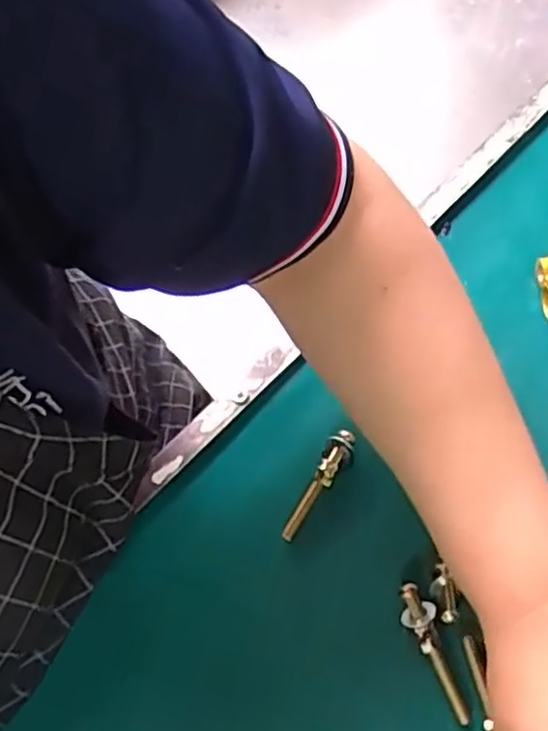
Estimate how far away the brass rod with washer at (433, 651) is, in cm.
32.8
